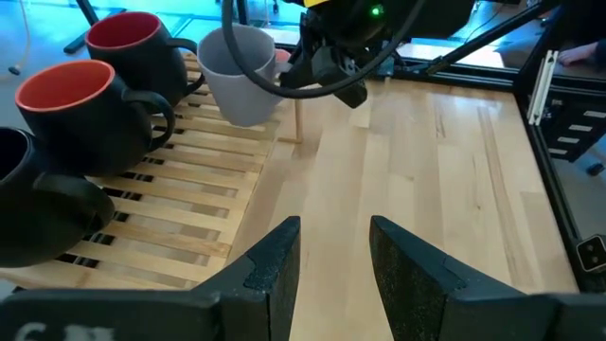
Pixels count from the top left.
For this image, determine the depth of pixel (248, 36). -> ~37.6 centimeters
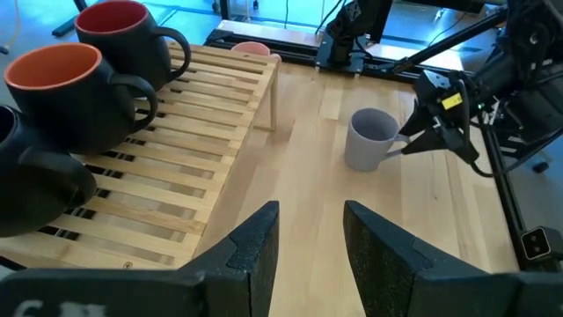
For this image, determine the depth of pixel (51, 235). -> ~29.8 centimeters
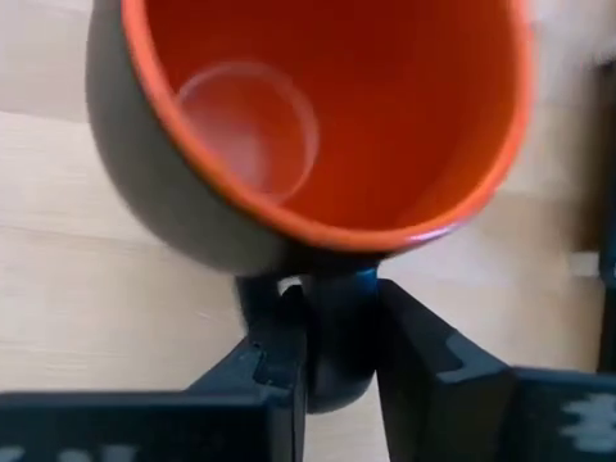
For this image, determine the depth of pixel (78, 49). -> ~17.2 centimeters
